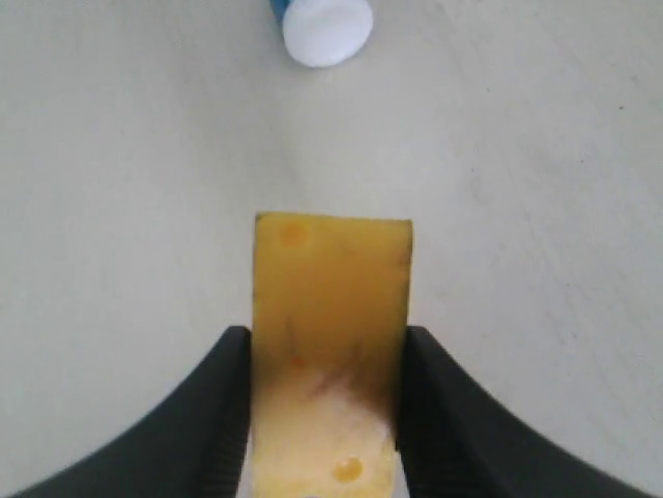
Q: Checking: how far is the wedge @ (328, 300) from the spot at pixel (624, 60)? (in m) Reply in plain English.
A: Estimated: 0.176 m.
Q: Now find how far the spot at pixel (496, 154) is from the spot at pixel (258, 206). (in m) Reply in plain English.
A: I get 0.094 m.
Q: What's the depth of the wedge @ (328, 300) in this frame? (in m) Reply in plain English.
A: I'd estimate 0.098 m.
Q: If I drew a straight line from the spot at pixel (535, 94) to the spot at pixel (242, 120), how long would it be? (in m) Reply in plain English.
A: About 0.118 m, straight-line.
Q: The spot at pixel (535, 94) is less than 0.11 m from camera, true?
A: no
